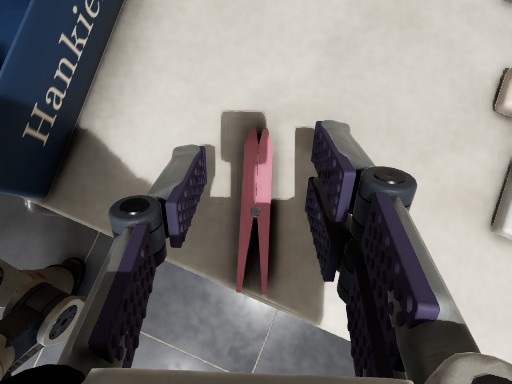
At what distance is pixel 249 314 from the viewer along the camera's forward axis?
985 millimetres

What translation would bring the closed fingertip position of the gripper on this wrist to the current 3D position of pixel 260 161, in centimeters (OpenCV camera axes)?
(0.2, -1.4, 5.1)

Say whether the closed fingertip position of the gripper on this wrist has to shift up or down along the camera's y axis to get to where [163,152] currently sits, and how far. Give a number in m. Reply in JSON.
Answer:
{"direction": "up", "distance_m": 0.021}

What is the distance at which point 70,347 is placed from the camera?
61 mm

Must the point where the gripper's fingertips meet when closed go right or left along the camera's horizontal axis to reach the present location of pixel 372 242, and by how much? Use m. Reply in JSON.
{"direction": "right", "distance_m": 0.029}

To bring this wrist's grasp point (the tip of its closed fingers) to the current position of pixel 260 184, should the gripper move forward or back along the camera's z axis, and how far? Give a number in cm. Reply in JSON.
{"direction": "forward", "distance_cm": 4.9}

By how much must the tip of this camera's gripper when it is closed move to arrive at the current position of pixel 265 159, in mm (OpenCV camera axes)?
(5, -16, 51)

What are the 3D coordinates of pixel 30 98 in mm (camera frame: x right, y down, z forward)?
(-109, -45, 157)

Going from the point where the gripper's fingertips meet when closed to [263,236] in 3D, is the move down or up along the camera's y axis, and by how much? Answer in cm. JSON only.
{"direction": "down", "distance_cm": 2.7}

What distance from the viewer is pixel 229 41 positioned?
206 millimetres

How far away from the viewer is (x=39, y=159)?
6.88 inches

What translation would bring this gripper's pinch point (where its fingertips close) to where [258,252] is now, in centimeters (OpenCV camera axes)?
(0.1, 3.7, 5.6)

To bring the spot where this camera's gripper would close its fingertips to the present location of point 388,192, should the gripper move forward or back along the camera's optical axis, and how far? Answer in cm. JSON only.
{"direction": "back", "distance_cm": 4.6}

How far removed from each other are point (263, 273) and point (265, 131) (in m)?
0.078

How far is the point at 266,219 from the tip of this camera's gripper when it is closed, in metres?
0.050

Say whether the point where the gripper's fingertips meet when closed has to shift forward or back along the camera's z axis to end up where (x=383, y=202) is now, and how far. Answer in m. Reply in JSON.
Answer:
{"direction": "back", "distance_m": 0.051}

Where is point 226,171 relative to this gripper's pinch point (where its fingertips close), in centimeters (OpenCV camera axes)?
(-1.8, -1.0, 6.3)

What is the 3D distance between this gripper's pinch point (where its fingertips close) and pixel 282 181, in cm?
6.4
